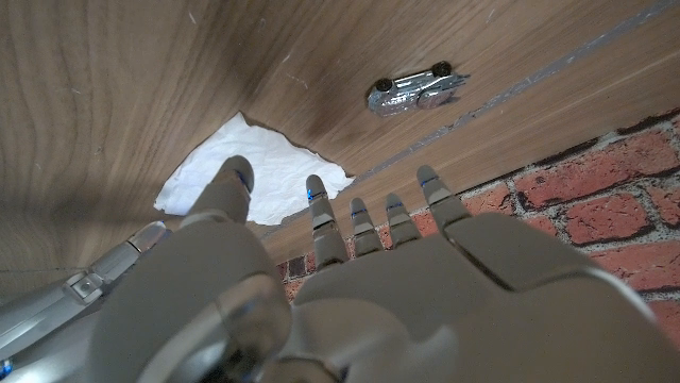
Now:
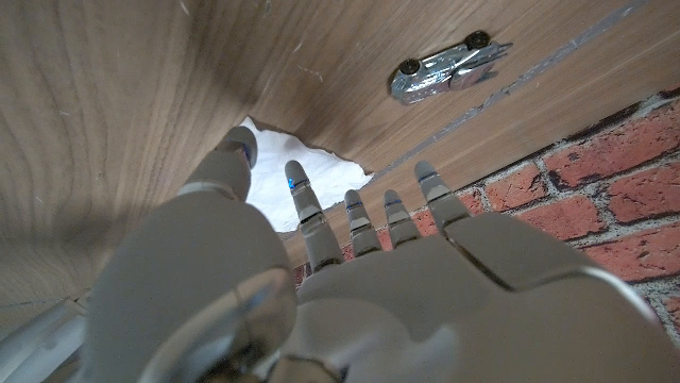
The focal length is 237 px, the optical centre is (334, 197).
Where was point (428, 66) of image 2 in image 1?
[399, 86]
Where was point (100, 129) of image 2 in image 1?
[106, 108]
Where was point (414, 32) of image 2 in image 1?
[388, 56]
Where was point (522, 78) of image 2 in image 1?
[486, 105]
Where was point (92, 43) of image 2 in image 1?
[111, 36]
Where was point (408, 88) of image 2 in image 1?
[382, 103]
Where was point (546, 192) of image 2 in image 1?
[514, 210]
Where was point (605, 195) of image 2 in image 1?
[564, 217]
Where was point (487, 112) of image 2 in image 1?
[458, 131]
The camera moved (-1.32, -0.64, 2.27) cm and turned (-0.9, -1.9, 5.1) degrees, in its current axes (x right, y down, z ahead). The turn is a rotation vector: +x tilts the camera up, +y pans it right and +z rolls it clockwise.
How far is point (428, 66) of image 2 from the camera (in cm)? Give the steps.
Match in image 1: (399, 86)
Lens distortion: small, but non-square pixels can throw off triangulation
Estimated depth ~ 15.7 cm
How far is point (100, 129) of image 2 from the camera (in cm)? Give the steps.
Match in image 1: (106, 108)
Lens distortion: small, but non-square pixels can throw off triangulation
Estimated depth ~ 14.2 cm
